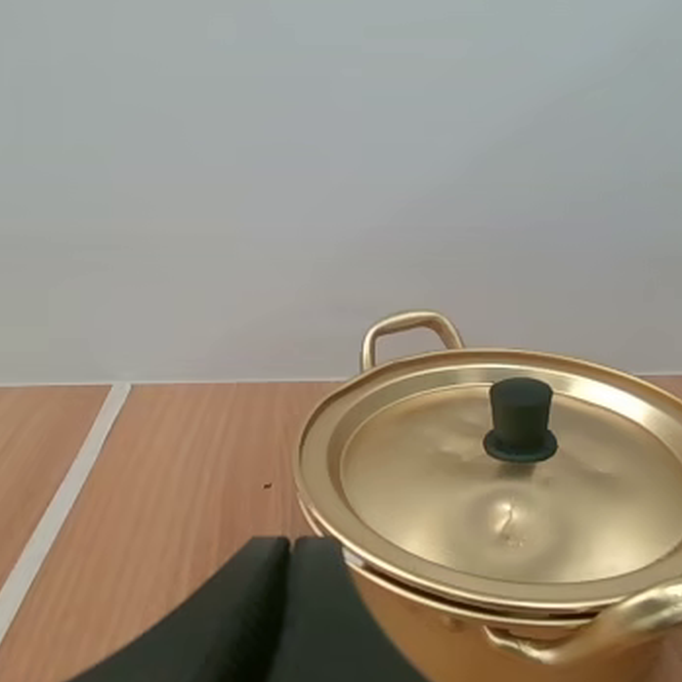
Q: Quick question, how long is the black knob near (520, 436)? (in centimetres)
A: 3.1 cm.
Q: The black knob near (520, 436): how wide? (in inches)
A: 0.8 in.
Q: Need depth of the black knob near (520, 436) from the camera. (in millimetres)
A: 283 mm.
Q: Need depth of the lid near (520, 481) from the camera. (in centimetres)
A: 27.5 cm.
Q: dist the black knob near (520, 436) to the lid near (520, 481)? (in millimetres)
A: 18 mm.
